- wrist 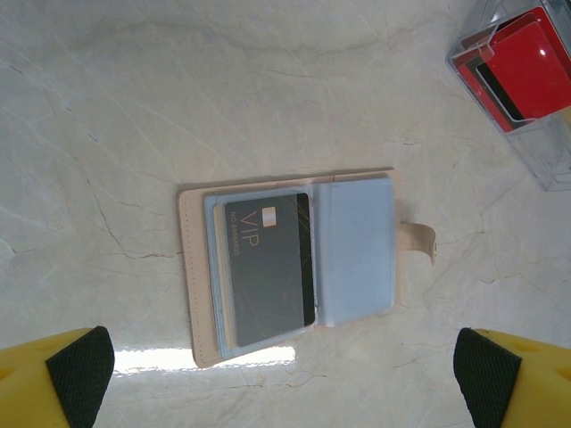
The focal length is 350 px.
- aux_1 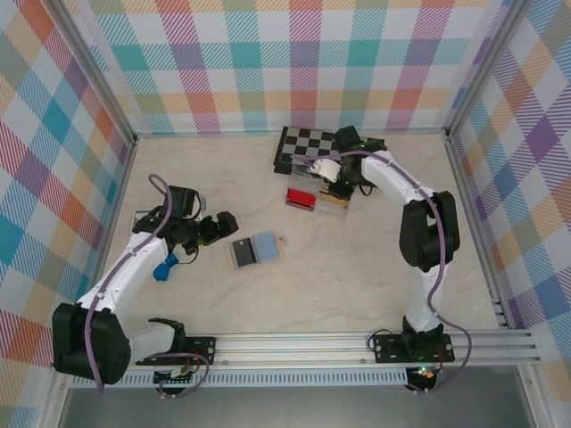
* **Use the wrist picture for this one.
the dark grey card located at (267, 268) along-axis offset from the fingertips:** 10.5 centimeters
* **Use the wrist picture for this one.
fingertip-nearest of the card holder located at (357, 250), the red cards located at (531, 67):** The card holder
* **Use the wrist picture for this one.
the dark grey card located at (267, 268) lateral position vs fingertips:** Left by 0.8 centimeters
